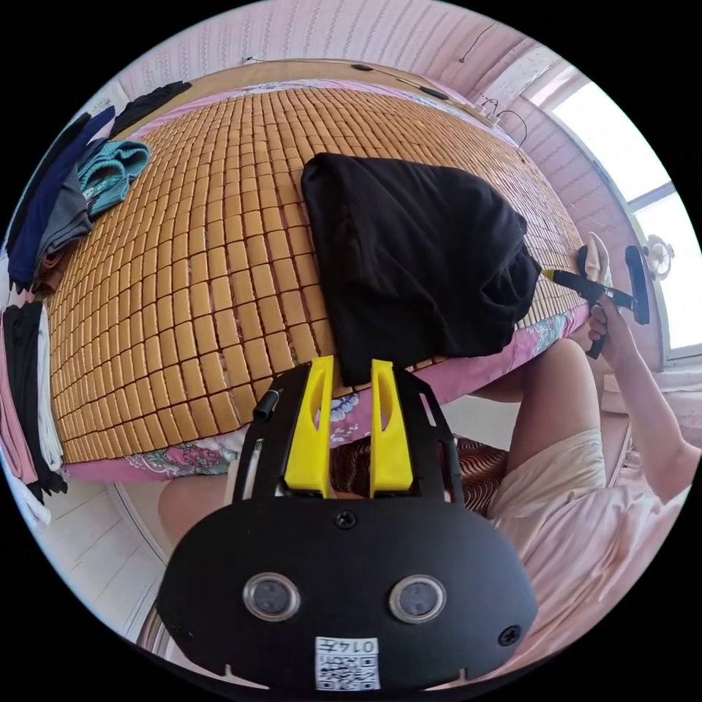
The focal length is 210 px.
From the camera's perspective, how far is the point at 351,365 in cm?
20.8

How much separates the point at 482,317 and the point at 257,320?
0.875 feet

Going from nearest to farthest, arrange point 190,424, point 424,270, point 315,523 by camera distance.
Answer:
1. point 315,523
2. point 190,424
3. point 424,270

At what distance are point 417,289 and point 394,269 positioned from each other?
3.4 centimetres

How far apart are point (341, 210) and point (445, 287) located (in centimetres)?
15.9

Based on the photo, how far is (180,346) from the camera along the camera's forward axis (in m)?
0.17

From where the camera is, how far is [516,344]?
297 mm

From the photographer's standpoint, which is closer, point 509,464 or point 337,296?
point 337,296

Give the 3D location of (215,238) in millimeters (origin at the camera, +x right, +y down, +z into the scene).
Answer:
(-164, -140, 184)

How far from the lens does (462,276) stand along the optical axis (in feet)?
0.78

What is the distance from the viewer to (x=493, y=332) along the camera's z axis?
233 millimetres

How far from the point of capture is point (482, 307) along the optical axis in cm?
23.0

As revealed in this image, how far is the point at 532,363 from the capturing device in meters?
0.37

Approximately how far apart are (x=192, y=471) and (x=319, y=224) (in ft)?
1.09

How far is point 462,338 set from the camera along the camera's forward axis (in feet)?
0.78

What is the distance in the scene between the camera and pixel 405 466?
6.5 cm

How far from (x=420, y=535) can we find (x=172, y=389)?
24.2 centimetres

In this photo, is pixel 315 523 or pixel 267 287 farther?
pixel 267 287

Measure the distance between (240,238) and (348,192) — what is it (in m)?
0.14

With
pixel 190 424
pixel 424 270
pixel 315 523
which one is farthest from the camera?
pixel 424 270

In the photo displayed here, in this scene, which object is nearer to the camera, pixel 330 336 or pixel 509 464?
pixel 330 336

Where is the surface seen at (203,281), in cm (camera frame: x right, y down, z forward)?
(-16.6, -8.4, 18.0)

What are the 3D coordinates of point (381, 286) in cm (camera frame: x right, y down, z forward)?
(2.8, -7.6, 20.7)
